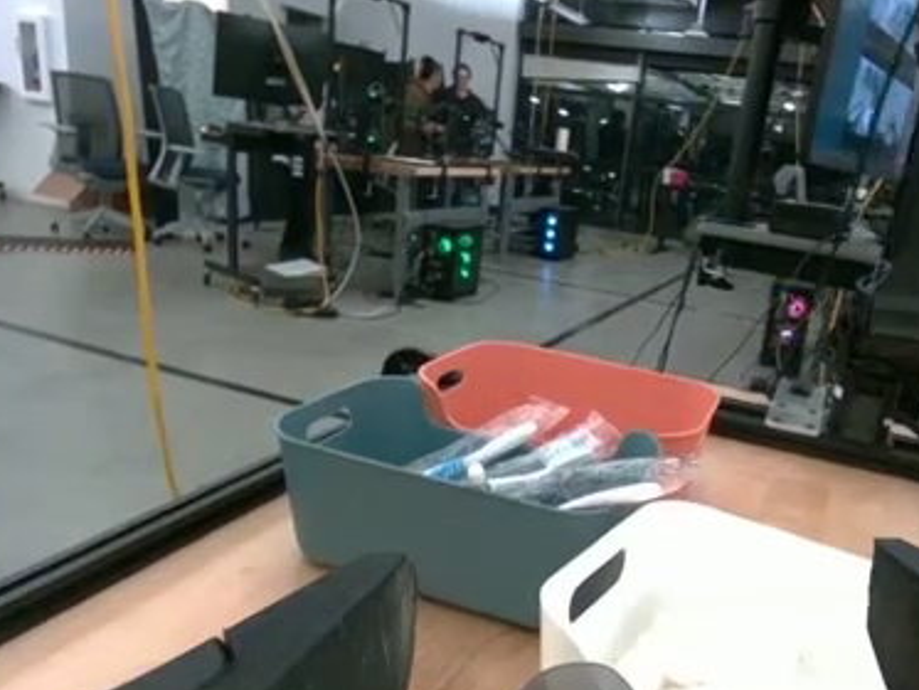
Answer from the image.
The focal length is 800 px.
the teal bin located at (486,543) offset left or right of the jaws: left 0.05 m
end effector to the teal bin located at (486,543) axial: 0.25 m
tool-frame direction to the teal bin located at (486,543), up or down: down
